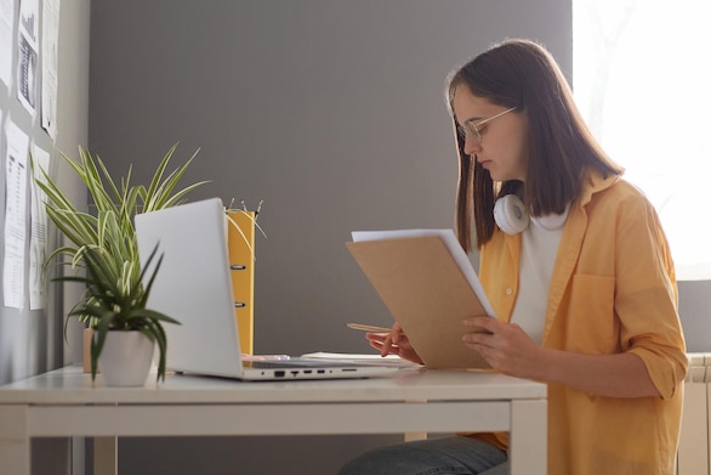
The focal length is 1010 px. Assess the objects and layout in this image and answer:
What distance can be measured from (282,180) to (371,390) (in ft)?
5.03

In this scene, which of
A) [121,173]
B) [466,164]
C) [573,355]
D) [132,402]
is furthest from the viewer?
[121,173]

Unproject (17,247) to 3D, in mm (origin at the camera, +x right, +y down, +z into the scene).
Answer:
(-590, 17, 1771)

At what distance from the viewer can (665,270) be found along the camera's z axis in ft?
5.73

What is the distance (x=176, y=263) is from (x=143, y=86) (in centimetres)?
141

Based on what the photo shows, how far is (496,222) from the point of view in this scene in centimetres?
205

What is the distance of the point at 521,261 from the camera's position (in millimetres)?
1990

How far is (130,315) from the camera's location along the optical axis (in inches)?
52.8

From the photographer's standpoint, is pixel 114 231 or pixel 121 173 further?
pixel 121 173

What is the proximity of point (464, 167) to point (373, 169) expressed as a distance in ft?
2.24

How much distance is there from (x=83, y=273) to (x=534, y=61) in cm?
117

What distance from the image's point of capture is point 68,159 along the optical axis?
6.66 ft

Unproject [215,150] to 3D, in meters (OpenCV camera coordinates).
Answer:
(-0.38, -0.24, 2.77)

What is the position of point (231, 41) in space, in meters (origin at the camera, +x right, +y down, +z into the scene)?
(-0.34, -0.54, 2.81)

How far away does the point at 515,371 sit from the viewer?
1658 millimetres

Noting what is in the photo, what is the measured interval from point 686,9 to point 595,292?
5.73 feet

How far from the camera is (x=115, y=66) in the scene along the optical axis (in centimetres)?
277

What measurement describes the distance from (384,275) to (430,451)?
0.33 metres

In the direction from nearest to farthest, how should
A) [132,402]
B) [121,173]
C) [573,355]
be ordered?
[132,402], [573,355], [121,173]

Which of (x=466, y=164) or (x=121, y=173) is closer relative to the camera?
(x=466, y=164)

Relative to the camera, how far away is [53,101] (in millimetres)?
2171

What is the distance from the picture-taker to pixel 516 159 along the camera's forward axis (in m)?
1.97

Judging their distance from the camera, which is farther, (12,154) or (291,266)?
(291,266)
